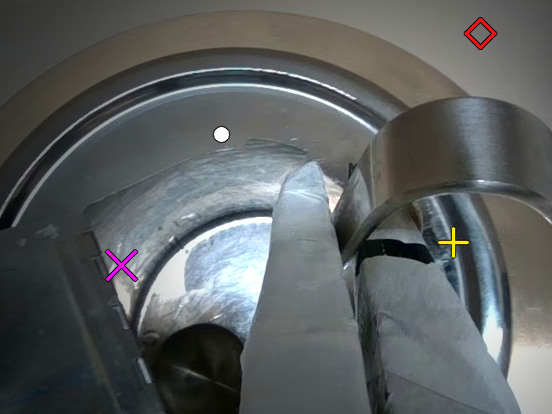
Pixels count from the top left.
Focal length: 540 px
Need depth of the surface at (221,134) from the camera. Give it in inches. About 10.3 inches
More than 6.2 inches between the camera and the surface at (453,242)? Yes
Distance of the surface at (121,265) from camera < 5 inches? No
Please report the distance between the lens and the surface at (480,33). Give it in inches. About 11.0 inches
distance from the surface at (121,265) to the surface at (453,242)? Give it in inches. About 5.8 inches
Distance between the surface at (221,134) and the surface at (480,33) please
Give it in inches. About 5.7 inches
